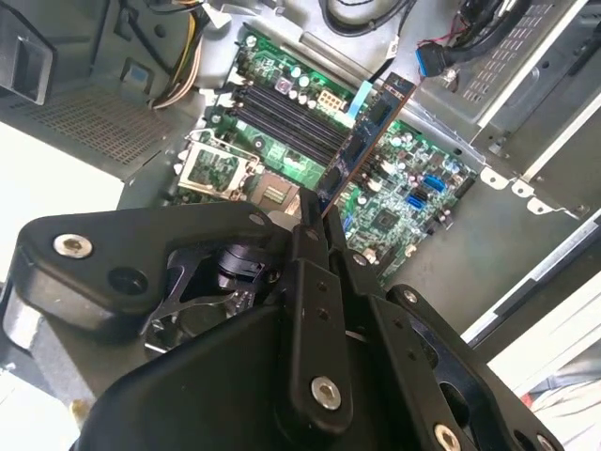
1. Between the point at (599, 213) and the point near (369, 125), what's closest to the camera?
the point near (369, 125)
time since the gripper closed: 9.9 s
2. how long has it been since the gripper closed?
it's been 9.9 s since the gripper closed.
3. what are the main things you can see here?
open computer case, green circuit board, cables, black gripper
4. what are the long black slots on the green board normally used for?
holding memory sticks
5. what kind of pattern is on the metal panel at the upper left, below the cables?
lots of tiny holes
